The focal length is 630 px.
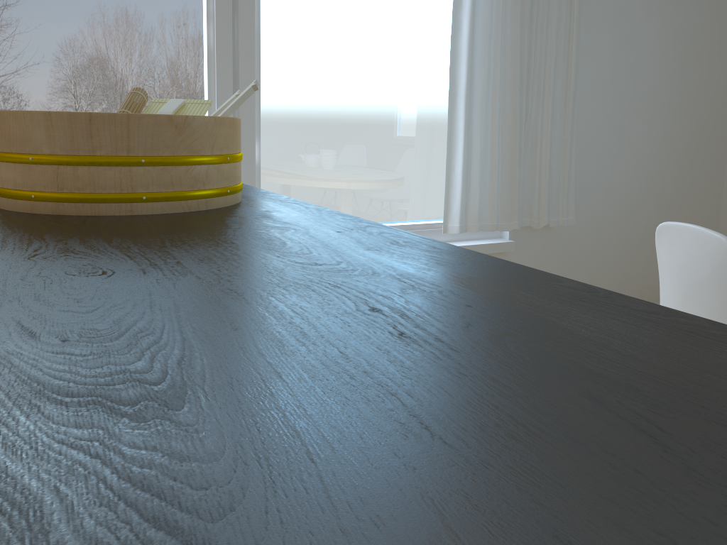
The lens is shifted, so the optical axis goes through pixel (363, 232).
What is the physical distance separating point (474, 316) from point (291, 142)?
7.35ft

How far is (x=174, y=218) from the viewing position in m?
0.84

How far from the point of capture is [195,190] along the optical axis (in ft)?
2.98

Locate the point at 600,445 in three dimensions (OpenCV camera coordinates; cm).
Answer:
(10, 9, 26)

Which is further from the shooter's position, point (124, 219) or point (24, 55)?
point (24, 55)

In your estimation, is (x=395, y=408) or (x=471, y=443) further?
(x=395, y=408)

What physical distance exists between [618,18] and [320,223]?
2974 millimetres

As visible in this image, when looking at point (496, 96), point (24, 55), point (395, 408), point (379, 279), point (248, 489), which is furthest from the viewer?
point (496, 96)

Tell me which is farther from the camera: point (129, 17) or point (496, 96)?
point (496, 96)

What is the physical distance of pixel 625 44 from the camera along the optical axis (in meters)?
3.29

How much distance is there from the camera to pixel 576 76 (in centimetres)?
307

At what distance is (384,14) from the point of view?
2707 mm

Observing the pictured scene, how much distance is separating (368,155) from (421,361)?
247 centimetres

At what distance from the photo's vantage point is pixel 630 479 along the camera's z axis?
233 mm

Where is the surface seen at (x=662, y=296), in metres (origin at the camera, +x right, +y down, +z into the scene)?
(0.69, 0.15, 1.45)

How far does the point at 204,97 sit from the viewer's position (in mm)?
2402

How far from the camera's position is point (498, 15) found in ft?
9.06

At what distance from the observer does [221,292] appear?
48cm

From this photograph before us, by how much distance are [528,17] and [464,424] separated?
2.86 meters

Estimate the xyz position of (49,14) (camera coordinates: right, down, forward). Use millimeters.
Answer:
(-1058, -735, 2116)

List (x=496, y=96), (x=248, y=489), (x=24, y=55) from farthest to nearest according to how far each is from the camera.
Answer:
(x=496, y=96), (x=24, y=55), (x=248, y=489)

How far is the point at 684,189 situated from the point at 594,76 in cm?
102

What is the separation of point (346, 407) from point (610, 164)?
3397 millimetres
